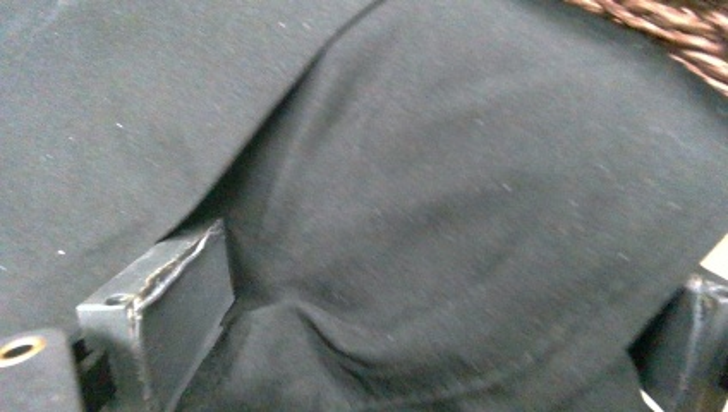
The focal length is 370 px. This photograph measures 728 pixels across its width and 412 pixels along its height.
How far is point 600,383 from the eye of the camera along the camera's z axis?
0.075 meters

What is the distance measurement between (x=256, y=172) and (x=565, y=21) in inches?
3.74

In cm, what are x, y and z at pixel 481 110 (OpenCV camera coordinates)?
(2.9, -2.4, 9.2)

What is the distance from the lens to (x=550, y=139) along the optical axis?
0.292 ft

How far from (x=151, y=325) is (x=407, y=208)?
57 mm

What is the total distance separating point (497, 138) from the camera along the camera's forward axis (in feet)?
0.296

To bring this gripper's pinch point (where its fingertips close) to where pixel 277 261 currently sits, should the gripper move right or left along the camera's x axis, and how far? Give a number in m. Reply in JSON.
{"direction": "left", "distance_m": 0.030}

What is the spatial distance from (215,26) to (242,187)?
0.066m

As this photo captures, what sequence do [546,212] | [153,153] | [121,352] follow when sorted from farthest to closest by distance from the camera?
[153,153], [546,212], [121,352]

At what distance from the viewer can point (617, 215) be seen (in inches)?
3.24

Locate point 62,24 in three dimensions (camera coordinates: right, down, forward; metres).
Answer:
(-0.125, -0.075, 0.154)

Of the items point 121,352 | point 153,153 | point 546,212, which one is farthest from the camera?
point 153,153

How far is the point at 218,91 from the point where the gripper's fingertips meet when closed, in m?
0.067

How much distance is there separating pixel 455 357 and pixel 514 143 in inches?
2.02

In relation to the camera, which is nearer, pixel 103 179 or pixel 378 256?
pixel 378 256

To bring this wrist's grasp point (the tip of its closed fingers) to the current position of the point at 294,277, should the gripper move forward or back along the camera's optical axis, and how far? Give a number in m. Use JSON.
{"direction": "back", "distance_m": 0.020}

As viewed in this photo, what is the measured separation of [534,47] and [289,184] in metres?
0.073

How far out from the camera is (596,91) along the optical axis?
0.302ft

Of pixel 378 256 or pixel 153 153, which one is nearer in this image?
pixel 378 256

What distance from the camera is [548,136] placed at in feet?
0.293

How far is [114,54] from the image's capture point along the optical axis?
141 millimetres

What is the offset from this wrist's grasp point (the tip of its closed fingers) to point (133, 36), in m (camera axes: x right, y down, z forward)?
(-0.097, -0.071, 0.029)

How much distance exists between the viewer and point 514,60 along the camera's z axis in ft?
0.313

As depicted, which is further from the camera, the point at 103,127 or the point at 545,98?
the point at 103,127

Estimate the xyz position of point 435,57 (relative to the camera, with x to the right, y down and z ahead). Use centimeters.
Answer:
(1.9, -3.9, 9.8)

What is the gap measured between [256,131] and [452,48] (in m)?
0.056

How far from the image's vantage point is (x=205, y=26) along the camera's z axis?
12.9 centimetres
